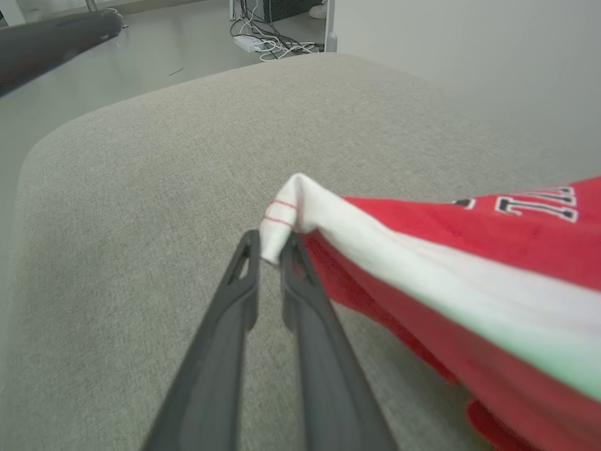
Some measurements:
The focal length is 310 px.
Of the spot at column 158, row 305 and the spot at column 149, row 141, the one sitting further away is the spot at column 149, row 141.
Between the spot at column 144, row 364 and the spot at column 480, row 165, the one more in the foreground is the spot at column 144, row 364.
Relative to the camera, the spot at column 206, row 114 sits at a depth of 30cm.
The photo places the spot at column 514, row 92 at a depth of 55cm.
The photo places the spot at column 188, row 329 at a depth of 15cm.
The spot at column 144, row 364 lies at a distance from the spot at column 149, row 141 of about 20cm.
